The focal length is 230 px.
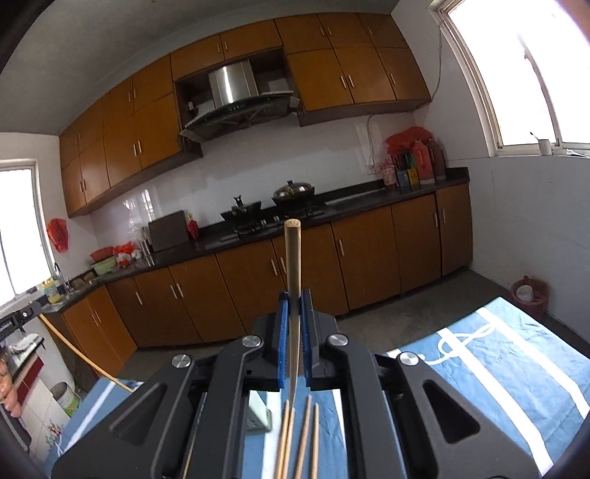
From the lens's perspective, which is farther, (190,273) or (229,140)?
(229,140)

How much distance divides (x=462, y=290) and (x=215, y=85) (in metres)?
2.413

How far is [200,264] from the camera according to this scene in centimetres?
139.1

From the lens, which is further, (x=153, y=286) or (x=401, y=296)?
(x=401, y=296)

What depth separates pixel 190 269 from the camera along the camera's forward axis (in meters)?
1.395

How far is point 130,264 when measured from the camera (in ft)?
5.510

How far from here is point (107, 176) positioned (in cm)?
141.1

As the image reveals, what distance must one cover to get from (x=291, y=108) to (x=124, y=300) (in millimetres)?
2069

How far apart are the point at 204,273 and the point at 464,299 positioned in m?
1.812

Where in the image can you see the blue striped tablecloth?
(509, 369)

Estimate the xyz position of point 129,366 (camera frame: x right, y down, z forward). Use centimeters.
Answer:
(-140.5, 107.9, 132.0)

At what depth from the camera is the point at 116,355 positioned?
1.247 meters

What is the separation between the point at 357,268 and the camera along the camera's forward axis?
4.726ft

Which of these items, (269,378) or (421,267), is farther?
(421,267)

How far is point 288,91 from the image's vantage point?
1.279 meters

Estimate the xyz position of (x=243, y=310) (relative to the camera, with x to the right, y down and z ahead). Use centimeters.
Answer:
(-34.9, 48.7, 147.9)

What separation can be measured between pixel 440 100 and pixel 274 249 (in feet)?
5.733

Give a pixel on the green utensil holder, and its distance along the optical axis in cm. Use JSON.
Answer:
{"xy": [258, 416], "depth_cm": 27.6}

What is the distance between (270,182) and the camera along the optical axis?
72.95 inches

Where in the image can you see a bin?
[529, 295]
